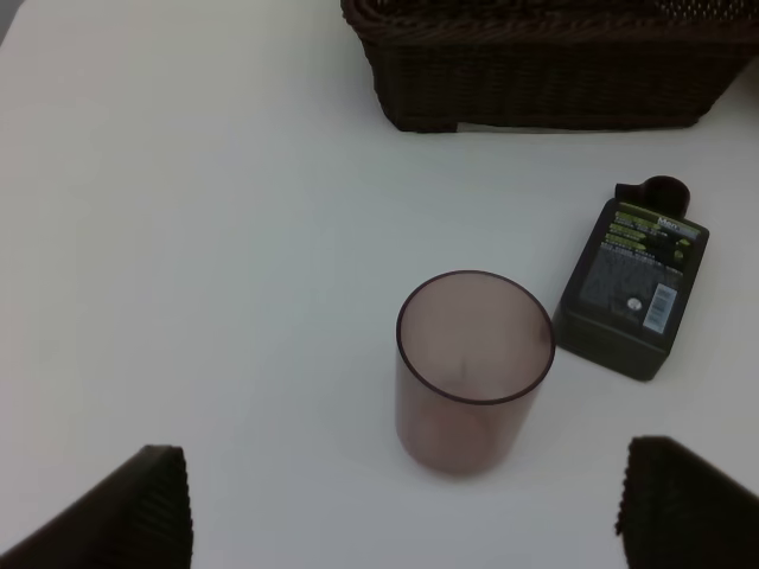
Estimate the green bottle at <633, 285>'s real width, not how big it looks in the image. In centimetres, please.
6.1 centimetres wide.
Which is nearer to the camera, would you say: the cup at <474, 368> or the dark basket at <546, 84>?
The cup, I think.
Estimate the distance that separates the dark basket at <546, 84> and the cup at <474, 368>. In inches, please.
Somewhere around 8.2 inches.
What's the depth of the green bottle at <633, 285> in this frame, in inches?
That's 15.6 inches.
